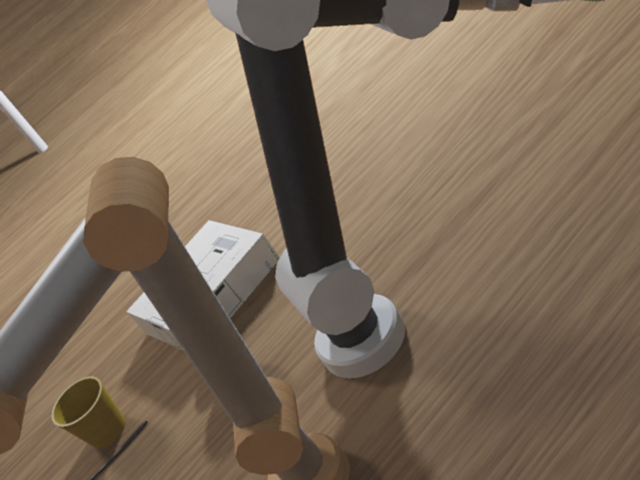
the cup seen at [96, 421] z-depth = 1264 mm.
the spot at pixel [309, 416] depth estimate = 1150 mm.
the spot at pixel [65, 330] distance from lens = 816 mm.
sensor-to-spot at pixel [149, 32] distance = 2521 mm.
